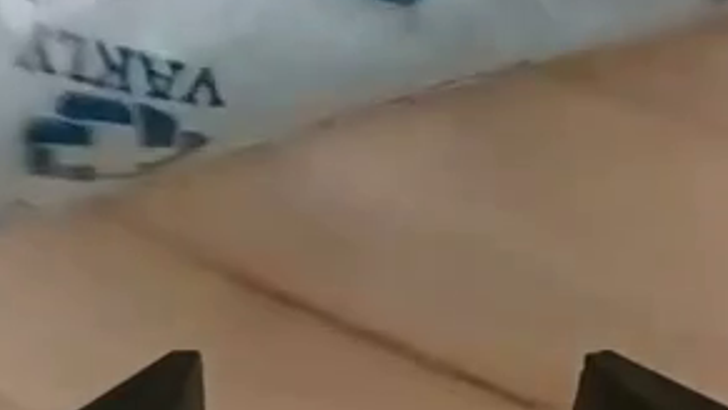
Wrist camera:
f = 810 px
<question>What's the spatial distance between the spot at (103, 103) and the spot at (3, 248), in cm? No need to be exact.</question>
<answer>Around 7 centimeters.</answer>
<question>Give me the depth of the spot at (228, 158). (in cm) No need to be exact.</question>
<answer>Around 15 centimeters.</answer>
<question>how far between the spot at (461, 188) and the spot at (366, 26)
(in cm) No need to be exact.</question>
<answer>Around 5 centimeters.</answer>
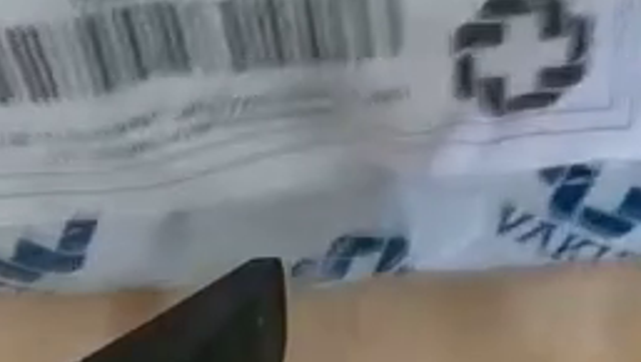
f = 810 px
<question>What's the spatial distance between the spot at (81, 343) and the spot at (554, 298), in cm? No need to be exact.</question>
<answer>Around 9 centimeters.</answer>
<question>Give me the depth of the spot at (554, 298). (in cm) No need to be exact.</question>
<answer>Around 14 centimeters.</answer>
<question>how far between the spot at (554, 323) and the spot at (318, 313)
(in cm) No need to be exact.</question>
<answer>Around 4 centimeters.</answer>
